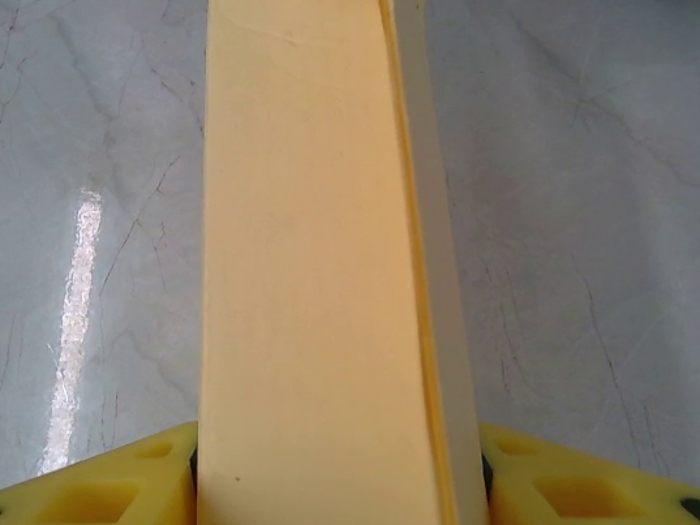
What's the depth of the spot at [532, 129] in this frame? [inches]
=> It's roughly 8.1 inches from the lens.
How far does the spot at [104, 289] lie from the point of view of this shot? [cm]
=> Depth: 18.3 centimeters.
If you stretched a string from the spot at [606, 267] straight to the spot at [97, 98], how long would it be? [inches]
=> Roughly 8.3 inches.
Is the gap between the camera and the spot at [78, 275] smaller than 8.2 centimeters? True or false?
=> false
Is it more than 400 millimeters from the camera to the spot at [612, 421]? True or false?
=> false
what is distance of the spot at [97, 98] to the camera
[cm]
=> Looks like 20.7 centimeters.
